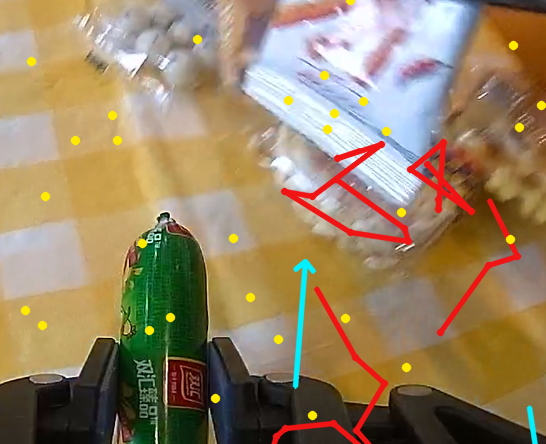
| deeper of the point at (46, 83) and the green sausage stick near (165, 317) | the point at (46, 83) |
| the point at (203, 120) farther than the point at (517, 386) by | 36 mm |
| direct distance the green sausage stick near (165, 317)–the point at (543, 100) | 196 mm |
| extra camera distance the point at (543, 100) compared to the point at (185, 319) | 112 mm |
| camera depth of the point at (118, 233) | 219 mm |
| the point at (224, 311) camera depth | 212 mm |
